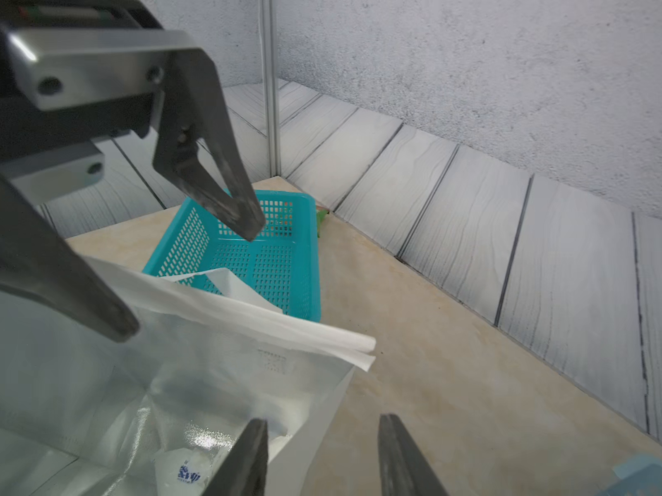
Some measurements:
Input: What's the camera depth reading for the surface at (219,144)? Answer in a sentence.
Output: It's 12.7 cm away.
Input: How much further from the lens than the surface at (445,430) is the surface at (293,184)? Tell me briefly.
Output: Something like 47.2 cm.
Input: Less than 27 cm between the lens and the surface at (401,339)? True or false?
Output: false
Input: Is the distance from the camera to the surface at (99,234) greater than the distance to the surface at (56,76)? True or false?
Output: true
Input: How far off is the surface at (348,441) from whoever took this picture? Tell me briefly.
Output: About 34.6 cm.
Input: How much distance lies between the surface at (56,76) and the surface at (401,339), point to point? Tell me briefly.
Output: approx 47.4 cm
